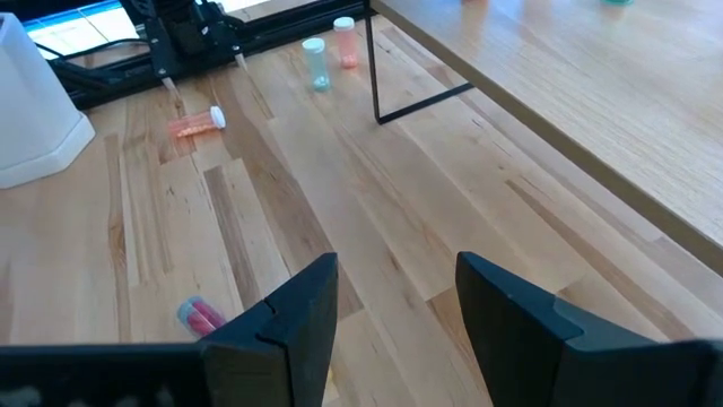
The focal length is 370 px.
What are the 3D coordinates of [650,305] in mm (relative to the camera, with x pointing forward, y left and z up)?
(273, -211, -76)

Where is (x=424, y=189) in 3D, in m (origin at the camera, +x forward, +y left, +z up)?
(0.363, -0.054, 0.015)

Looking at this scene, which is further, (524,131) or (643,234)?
(524,131)

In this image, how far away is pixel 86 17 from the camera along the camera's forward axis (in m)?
0.700

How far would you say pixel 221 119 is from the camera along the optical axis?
450 mm

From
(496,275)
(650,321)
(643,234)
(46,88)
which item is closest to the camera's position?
(496,275)

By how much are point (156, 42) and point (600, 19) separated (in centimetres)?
59.0

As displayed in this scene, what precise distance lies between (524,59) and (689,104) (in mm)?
91

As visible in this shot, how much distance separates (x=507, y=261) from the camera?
0.306 m

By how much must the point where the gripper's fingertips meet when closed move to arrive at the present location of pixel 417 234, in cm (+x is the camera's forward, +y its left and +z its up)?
(22.2, -3.3, -0.8)

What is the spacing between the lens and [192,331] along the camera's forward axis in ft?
0.935

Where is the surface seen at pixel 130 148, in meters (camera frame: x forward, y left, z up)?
(0.444, 0.292, 0.068)

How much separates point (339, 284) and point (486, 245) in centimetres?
13.0

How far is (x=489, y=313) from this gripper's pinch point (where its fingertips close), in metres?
0.031

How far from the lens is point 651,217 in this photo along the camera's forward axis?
6.28 inches

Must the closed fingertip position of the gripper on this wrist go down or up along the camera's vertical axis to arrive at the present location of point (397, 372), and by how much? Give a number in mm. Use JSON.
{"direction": "down", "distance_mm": 100}

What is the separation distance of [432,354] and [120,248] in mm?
304

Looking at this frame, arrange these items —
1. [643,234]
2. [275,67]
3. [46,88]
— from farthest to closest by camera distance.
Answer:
1. [275,67]
2. [46,88]
3. [643,234]

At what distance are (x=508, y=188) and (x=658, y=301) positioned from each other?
0.478 feet

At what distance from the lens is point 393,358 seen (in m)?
0.265

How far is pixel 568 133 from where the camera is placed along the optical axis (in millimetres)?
186

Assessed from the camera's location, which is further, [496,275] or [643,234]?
[643,234]

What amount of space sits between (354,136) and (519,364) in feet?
1.219

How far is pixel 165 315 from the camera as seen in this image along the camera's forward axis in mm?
301

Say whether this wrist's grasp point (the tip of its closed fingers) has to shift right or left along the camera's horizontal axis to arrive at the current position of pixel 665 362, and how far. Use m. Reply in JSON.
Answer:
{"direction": "right", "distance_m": 0.023}

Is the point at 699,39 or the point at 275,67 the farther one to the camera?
the point at 275,67

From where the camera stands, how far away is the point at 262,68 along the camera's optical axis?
1.757 feet
